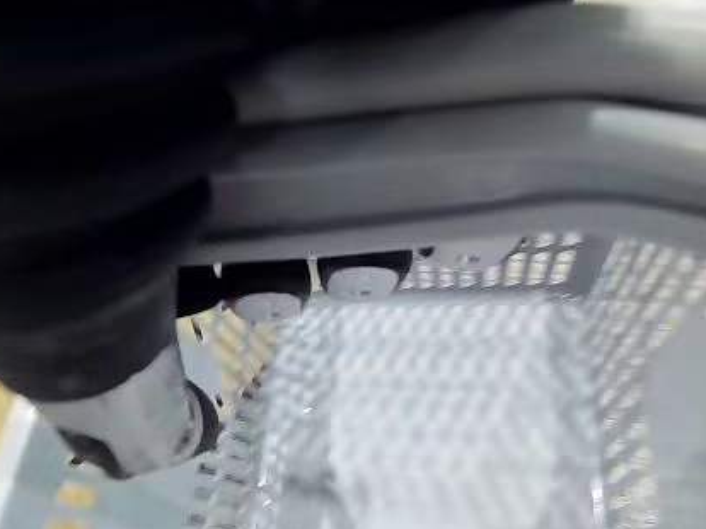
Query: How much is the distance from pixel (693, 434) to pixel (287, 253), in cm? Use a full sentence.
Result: The estimated distance from pixel (287, 253) to pixel (693, 434) is 18.9 cm.
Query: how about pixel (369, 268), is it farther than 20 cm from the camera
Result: No.
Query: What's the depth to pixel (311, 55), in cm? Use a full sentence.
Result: From the lens, pixel (311, 55) is about 7.0 cm away.
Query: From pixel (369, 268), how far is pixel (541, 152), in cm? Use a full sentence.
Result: The actual distance between pixel (369, 268) and pixel (541, 152) is close to 3.6 cm.
